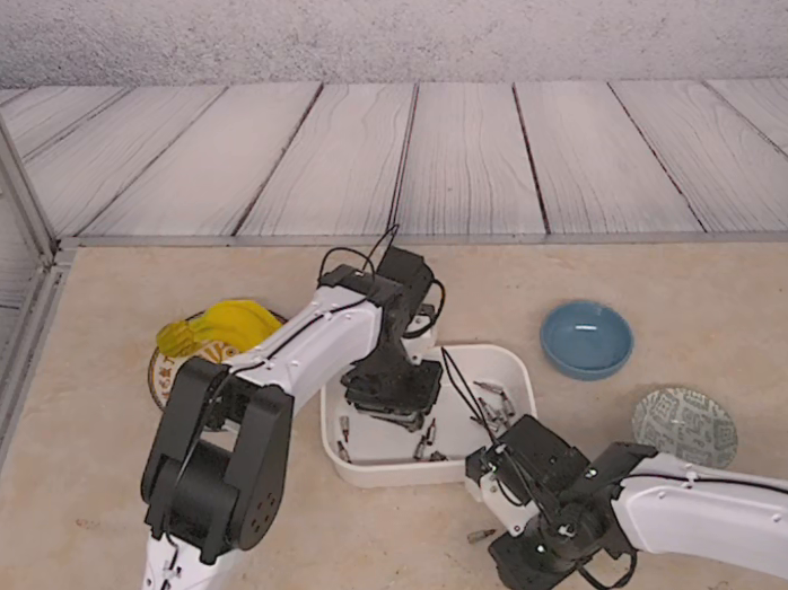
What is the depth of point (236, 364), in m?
0.657
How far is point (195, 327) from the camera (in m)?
1.080
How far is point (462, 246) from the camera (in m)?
1.244
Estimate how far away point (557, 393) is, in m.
1.056
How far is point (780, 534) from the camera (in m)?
0.526
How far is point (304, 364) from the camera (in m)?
0.679
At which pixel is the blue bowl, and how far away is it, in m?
(589, 342), 1.092 m
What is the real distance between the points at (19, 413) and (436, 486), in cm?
52.8
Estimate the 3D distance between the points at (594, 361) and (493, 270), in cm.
21.9
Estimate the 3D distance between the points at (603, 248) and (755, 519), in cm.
73.0
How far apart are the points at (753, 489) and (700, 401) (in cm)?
44.0
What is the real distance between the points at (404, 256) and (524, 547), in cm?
31.7
